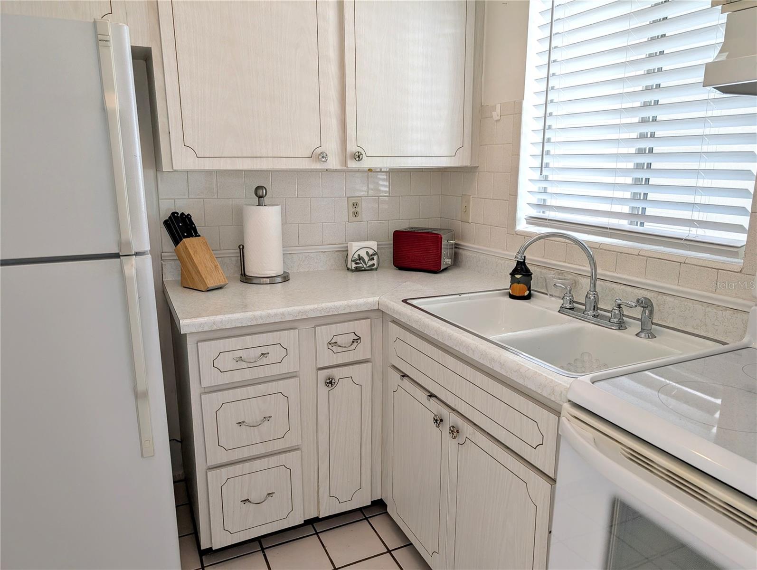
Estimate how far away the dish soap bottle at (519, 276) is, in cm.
187.5
